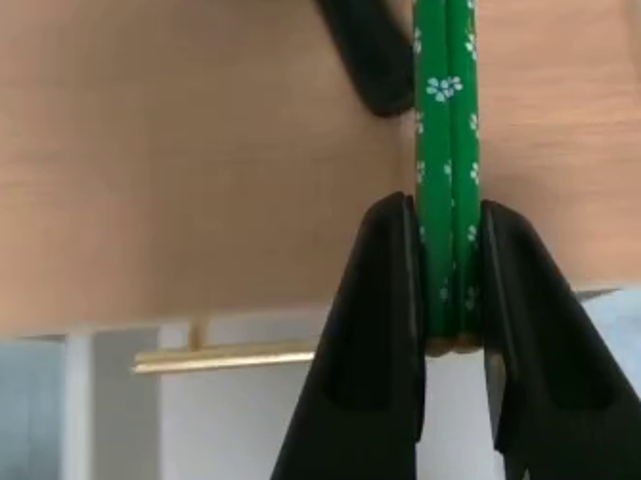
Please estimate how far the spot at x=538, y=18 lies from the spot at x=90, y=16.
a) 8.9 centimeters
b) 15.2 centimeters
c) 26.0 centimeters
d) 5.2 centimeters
b) 15.2 centimeters
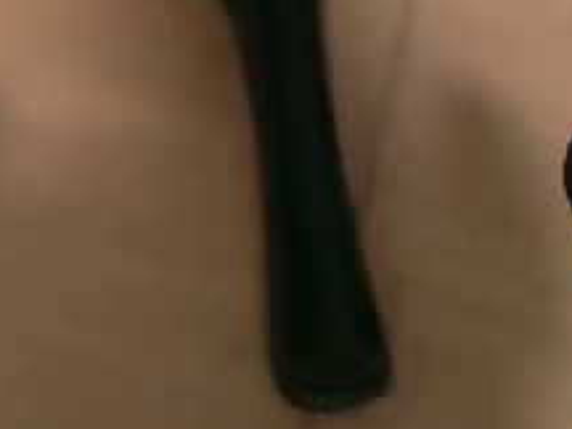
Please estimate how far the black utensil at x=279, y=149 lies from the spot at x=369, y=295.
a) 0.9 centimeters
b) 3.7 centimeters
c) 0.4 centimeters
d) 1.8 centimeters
b) 3.7 centimeters
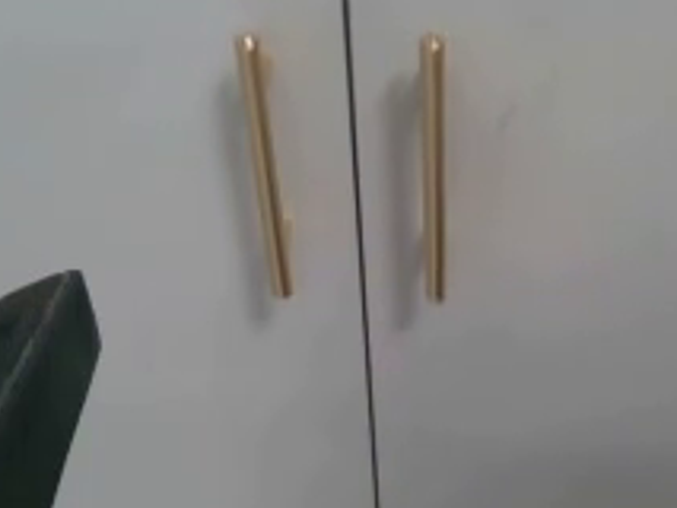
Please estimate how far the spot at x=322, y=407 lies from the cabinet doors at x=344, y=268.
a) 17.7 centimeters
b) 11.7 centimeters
b) 11.7 centimeters
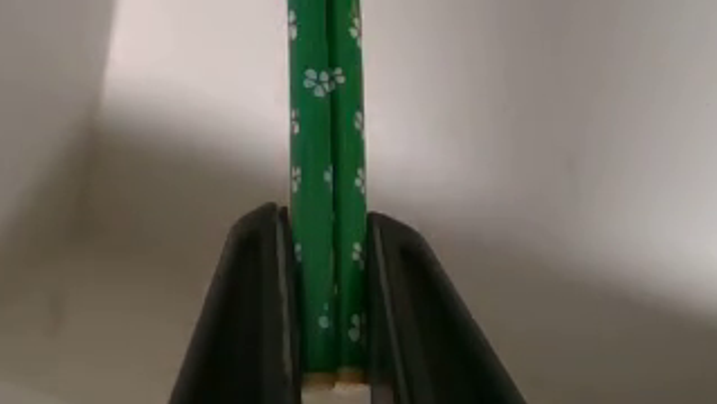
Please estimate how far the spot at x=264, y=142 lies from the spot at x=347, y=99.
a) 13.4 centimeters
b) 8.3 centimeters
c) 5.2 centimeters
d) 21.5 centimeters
d) 21.5 centimeters
